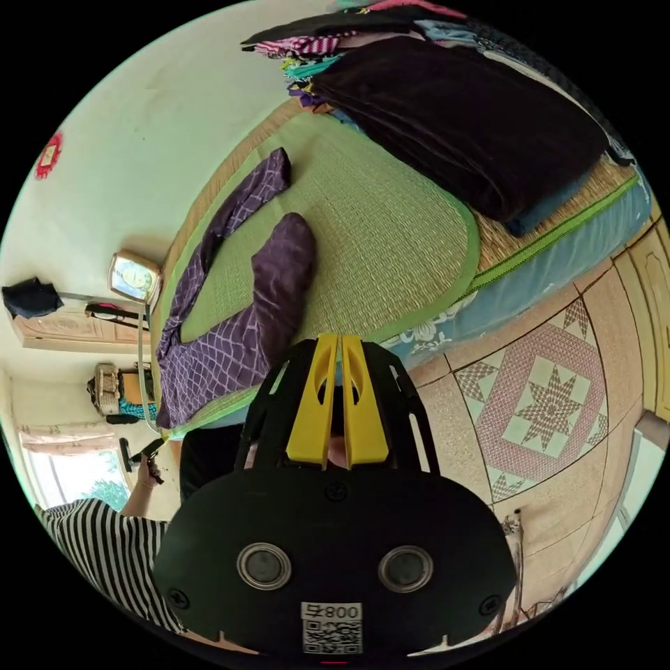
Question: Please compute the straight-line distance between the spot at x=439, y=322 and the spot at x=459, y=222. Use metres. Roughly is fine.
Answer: 0.10 metres.

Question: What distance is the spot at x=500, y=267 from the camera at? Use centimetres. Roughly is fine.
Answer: 12 centimetres.

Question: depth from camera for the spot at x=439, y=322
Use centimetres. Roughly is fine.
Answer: 15 centimetres.

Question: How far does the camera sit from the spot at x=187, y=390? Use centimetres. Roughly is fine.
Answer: 42 centimetres.

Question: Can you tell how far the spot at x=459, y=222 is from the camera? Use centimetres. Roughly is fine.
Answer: 14 centimetres.

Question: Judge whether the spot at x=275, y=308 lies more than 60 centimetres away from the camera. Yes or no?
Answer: No.

